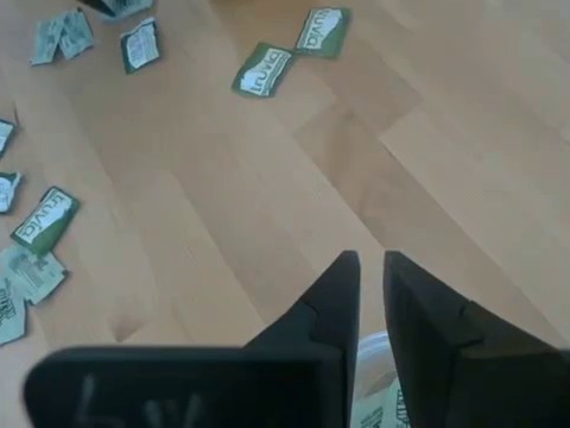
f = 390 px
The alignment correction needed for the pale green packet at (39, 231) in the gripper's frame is 243 mm to the left and 65 mm down.
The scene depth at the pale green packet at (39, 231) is 305 mm.
